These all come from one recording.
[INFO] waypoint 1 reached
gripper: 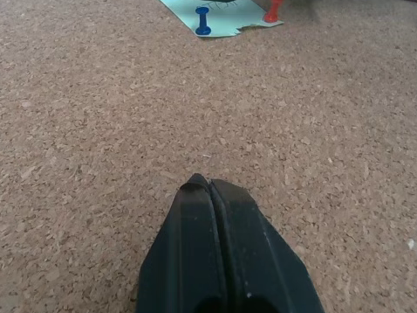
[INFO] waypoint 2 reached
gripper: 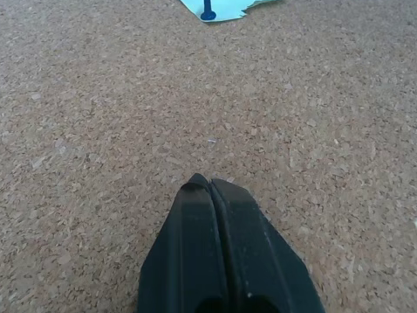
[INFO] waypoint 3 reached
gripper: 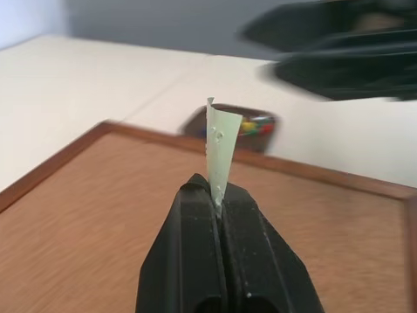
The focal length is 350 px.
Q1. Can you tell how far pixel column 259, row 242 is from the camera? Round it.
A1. 0.07 metres

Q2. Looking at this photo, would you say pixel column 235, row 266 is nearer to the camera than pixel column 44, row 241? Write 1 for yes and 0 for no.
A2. 1

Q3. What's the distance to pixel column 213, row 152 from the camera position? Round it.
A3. 0.08 metres

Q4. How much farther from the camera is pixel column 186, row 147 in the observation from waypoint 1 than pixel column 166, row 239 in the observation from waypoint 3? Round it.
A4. 0.05 metres

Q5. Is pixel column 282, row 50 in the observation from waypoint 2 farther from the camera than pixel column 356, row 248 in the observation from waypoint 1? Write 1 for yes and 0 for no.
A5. 1

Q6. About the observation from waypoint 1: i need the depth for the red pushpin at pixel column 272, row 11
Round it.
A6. 0.19 metres

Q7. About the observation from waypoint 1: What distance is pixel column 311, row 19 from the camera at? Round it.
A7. 0.20 metres

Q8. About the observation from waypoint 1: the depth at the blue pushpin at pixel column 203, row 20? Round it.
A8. 0.17 metres

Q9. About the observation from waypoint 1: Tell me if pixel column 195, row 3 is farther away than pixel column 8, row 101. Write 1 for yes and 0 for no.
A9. 1

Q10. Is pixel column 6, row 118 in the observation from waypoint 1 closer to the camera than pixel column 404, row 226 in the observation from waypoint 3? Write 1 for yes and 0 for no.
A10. 1

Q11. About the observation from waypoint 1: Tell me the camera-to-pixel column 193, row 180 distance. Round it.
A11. 0.11 metres

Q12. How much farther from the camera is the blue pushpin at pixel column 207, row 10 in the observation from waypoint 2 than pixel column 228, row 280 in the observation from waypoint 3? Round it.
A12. 0.11 metres

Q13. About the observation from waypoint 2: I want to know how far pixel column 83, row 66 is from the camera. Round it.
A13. 0.15 metres

